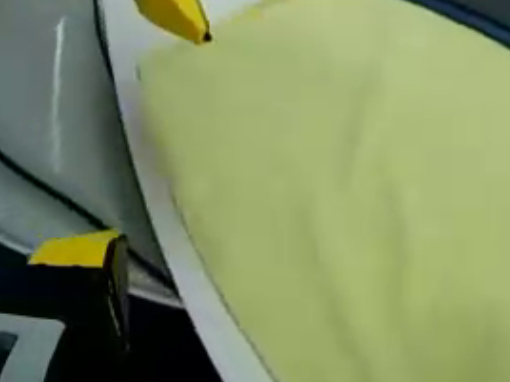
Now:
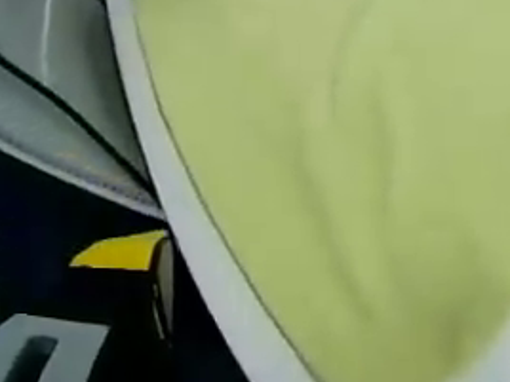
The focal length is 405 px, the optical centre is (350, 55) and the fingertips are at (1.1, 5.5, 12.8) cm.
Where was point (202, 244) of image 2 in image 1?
[218, 329]
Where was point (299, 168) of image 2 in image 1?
[313, 259]
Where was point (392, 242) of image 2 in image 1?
[408, 325]
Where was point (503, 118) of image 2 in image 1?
out of view
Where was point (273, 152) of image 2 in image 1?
[287, 245]
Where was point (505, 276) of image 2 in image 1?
out of view
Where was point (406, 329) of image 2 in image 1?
out of view
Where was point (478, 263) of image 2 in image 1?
[497, 342]
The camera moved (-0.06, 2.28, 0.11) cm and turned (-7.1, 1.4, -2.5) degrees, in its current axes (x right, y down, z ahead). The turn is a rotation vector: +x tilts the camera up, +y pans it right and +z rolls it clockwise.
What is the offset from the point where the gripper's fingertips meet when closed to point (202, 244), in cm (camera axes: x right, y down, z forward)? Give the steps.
In image 1: (218, 329)
Lens distortion: too large to triangulate
Depth by eye ≈ 16.1 cm
Right of the camera ≈ -6.7 cm
Down from the camera ≈ 8.6 cm
Offset = (right, down, depth) - fingertips = (-6.7, 8.6, 16.1) - (1.1, 5.5, 12.8) = (-7.8, 3.1, 3.3) cm
Would the fingertips close on that exact spot? no
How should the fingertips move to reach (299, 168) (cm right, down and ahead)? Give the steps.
In image 1: (313, 259)
Lens distortion: too large to triangulate
Depth by eye ≈ 18.3 cm
Right of the camera ≈ -2.4 cm
Down from the camera ≈ 5.3 cm
Offset = (right, down, depth) - fingertips = (-2.4, 5.3, 18.3) - (1.1, 5.5, 12.8) = (-3.5, -0.2, 5.5) cm
Would the fingertips close on that exact spot? no
